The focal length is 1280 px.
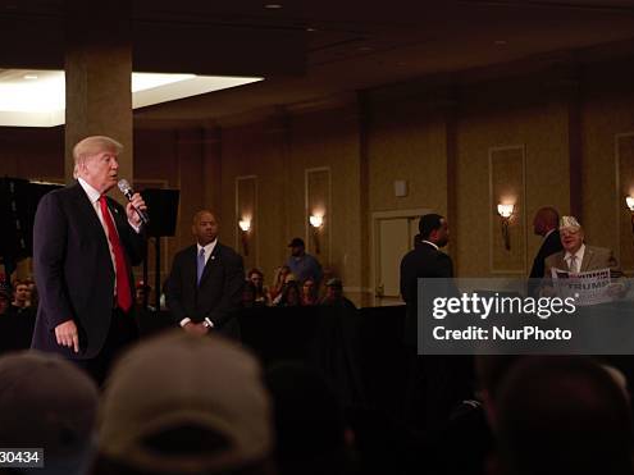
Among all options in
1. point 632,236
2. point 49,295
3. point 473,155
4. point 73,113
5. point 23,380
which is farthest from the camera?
point 473,155

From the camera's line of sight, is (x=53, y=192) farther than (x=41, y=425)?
Yes

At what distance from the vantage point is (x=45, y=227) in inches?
197

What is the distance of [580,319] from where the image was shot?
23.5ft

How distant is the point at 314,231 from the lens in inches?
776

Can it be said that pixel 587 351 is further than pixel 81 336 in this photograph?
Yes

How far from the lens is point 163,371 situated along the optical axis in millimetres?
1133

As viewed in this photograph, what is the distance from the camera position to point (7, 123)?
62.8ft

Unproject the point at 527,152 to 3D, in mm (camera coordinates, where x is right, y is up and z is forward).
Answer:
(2591, 1043, 15772)

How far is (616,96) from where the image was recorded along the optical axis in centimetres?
1447

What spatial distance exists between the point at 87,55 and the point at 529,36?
5508 mm

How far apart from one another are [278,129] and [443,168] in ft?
13.4

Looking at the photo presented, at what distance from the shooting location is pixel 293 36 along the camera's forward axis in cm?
1297

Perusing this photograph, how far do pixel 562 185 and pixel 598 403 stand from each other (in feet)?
46.0

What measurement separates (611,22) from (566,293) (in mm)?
6218

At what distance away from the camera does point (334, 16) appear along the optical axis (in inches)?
482

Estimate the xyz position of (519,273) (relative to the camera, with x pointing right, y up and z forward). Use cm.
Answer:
(249, -44, 1576)

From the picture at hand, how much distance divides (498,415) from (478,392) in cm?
745

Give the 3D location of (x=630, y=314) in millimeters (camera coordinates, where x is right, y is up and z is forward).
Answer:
(1745, -428, 7098)

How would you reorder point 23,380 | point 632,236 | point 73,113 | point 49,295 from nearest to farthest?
1. point 23,380
2. point 49,295
3. point 73,113
4. point 632,236

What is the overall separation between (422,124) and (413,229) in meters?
1.45

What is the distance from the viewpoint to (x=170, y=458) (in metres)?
1.14

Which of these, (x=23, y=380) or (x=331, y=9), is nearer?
(x=23, y=380)
